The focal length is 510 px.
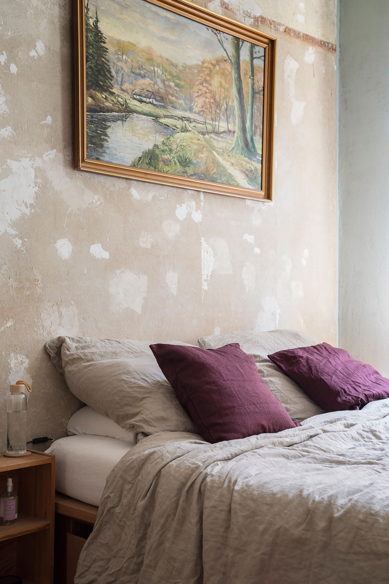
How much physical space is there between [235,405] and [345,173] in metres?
2.44

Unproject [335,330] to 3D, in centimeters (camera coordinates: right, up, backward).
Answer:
(103, -28, -371)

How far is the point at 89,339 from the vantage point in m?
2.19

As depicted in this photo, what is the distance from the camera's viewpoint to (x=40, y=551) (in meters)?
1.81

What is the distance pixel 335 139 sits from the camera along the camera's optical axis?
371cm

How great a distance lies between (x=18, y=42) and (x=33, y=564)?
6.62ft

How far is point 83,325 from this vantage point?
2258 mm

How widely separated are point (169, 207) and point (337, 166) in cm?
169

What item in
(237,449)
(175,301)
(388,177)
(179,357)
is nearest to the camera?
(237,449)

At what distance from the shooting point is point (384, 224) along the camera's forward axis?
11.6 feet

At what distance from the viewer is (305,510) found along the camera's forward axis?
1.21m

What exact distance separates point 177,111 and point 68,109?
64 centimetres

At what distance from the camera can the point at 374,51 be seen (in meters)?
3.58

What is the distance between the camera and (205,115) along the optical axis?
280 centimetres

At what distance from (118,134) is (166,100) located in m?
0.39

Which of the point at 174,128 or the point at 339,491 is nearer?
the point at 339,491

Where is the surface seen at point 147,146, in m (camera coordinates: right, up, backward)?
(-0.23, 0.72, -2.51)

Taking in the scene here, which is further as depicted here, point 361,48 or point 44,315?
point 361,48

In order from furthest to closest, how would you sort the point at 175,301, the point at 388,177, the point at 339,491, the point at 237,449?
1. the point at 388,177
2. the point at 175,301
3. the point at 237,449
4. the point at 339,491

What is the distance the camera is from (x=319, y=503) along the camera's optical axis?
3.95 feet

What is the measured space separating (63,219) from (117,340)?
0.58 m

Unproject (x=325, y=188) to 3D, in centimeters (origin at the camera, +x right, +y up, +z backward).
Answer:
(93, 73, -361)

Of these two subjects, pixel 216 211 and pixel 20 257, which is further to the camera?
pixel 216 211
